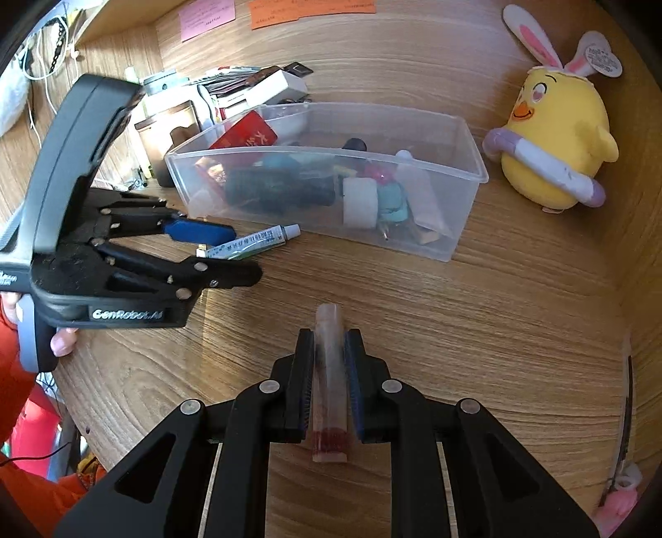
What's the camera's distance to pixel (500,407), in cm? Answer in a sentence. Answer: From where the picture was taken, pixel (500,407) is about 10.1 cm away.
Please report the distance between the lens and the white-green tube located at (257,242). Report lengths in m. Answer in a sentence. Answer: Looking through the camera, the white-green tube located at (257,242) is about 0.186 m away.
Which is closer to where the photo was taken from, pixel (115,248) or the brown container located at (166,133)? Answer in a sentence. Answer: Looking at pixel (115,248) and the brown container located at (166,133), what sits nearer the lens is pixel (115,248).
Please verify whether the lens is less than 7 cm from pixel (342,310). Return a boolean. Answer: false
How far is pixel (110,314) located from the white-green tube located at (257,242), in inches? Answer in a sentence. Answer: The distance from pixel (110,314) to the white-green tube located at (257,242) is 4.8 in.
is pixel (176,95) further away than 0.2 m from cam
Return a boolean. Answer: true
